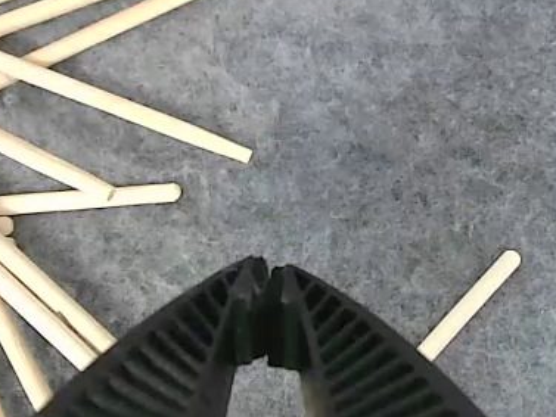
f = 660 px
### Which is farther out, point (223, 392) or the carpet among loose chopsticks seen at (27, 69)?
I'd go with the carpet among loose chopsticks seen at (27, 69).

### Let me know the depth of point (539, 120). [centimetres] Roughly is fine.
That's 20 cm.

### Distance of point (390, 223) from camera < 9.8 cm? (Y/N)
N

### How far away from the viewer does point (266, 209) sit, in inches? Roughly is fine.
Estimated at 8 in.

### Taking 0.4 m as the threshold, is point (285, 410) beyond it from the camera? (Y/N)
N

